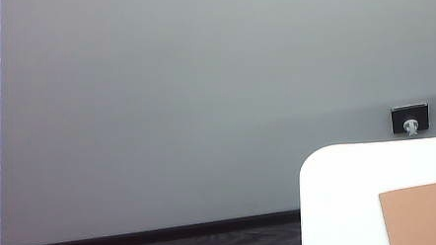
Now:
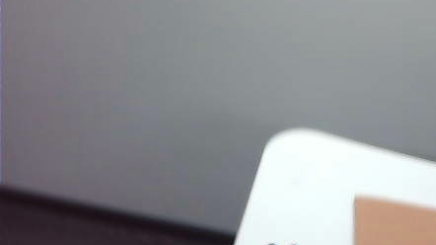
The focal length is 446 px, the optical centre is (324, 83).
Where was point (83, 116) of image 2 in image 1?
[150, 163]
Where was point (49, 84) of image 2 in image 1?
[113, 150]
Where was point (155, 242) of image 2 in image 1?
[249, 235]
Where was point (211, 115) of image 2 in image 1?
[251, 127]
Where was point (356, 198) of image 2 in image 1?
[380, 196]
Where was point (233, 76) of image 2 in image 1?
[255, 92]
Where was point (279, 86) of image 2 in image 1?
[296, 86]
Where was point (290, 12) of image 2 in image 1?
[280, 27]
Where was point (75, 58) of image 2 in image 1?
[124, 125]
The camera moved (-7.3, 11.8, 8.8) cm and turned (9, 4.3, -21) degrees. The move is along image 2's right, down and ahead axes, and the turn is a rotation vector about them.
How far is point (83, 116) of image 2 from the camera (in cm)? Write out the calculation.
In image 1: (150, 163)
Lens distortion: small
Without the rotation = (150, 163) rotated by (-9, -4.3, 21) degrees = (73, 161)
Disparity in y = 161 − 116 = 45 px
Pixels from centre = 161 − 83 = 78 px
Depth = (focal length × move down − pixels from centre × move ahead) ÷ disparity = (446 × 11.8 − 78 × 8.8) ÷ 45 = (5262.8 − 686.4) ÷ 45 = 4576.4 ÷ 45 = 101.7 cm
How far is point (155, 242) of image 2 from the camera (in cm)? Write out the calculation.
In image 1: (249, 235)
Lens distortion: small
Without the rotation = (249, 235) rotated by (-9, -4.3, 21) degrees = (141, 273)
Disparity in y = 273 − 242 = 31 px
Pixels from centre = 273 − 83 = 190 px
Depth = (focal length × move down − pixels from centre × move ahead) ÷ disparity = (446 × 11.8 − 190 × 8.8) ÷ 31 = (5262.8 − 1672) ÷ 31 = 3590.8 ÷ 31 = 115.8 cm
